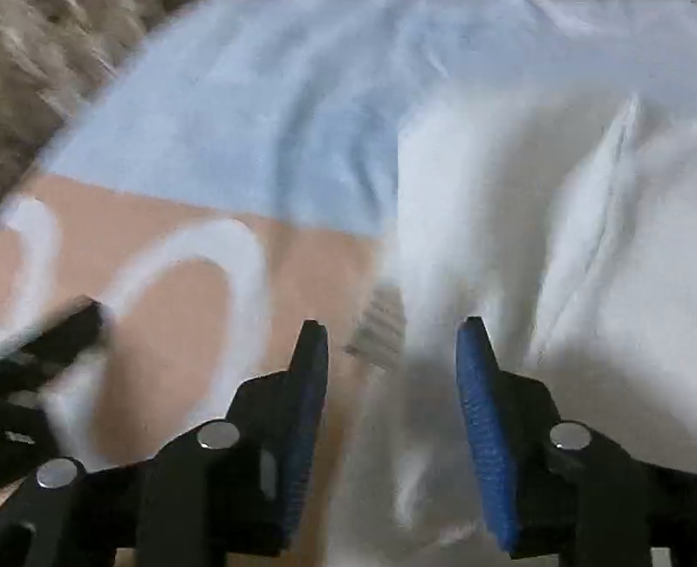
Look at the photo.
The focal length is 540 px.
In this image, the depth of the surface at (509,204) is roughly 157 millimeters.
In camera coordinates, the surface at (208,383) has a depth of 217 millimeters.
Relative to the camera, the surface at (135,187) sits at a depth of 302 millimeters.
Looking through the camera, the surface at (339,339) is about 214 millimeters away.
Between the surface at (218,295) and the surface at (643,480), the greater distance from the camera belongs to the surface at (218,295).
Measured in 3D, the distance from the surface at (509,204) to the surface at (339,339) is 90 millimeters.
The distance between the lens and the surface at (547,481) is 74 millimeters.
